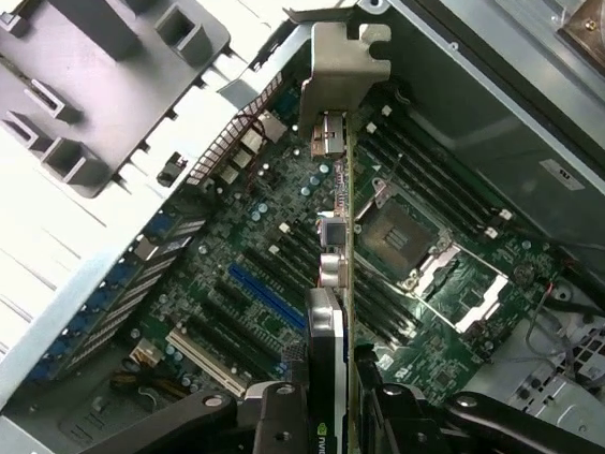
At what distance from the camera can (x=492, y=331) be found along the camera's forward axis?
1.286ft

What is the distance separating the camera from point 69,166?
14.78 inches

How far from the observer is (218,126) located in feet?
0.77

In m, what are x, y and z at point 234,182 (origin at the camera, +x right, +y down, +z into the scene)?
(-0.061, -0.039, 0.379)

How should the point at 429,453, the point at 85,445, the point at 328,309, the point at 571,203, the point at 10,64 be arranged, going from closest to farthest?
the point at 429,453 < the point at 328,309 < the point at 85,445 < the point at 571,203 < the point at 10,64

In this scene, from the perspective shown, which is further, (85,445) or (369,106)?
(369,106)

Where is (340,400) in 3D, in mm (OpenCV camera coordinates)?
(12, 55, 132)

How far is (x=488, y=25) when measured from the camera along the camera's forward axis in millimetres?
407

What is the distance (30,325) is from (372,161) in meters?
0.29

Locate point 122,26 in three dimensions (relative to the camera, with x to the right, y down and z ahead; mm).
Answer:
(-153, -171, 359)

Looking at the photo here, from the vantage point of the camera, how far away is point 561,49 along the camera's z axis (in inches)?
16.07

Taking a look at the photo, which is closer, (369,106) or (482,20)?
(369,106)

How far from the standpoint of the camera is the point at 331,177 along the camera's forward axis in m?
0.38

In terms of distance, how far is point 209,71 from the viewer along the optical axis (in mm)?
398

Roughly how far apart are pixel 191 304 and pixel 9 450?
17.0 centimetres

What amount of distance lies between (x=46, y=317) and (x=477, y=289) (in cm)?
34.4

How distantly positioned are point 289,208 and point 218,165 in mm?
74

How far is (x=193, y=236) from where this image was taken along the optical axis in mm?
376

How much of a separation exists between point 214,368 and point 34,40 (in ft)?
1.12

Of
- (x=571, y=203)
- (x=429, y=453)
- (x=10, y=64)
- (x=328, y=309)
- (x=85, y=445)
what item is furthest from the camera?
(x=10, y=64)

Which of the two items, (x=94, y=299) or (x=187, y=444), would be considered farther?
(x=94, y=299)

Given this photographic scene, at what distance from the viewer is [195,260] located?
38.5cm

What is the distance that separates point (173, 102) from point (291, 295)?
0.689ft
